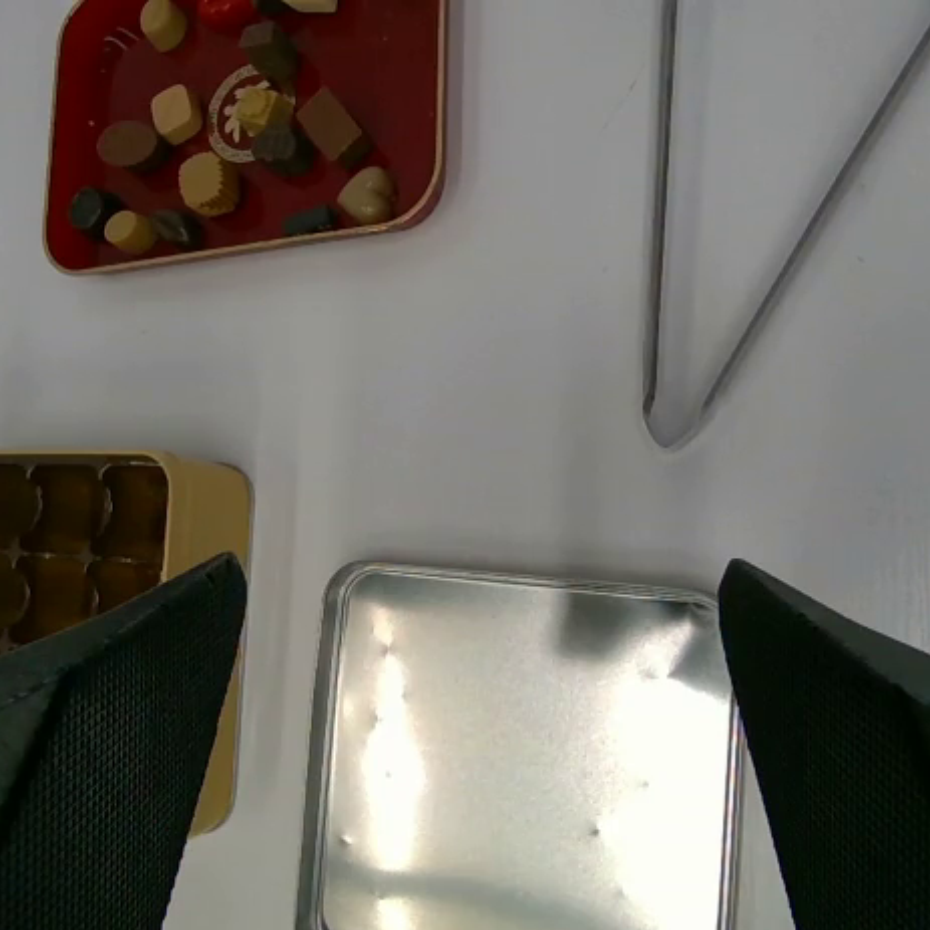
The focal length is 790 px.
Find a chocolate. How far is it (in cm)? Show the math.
Position in the image: (282, 149)
Edge pixels: (260, 132), (310, 170)
Span in pixels = sqrt((310 - 260)**2 + (170 - 132)**2) = 63 px
Real span ~ 3.0 cm
Distance = focal length * real span / span in pixels = 790 * 3.0 / 63 = 37.6 cm
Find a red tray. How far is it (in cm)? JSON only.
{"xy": [376, 51], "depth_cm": 39.2}
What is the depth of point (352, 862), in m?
0.350
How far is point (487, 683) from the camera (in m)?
0.338
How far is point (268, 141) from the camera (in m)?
0.388
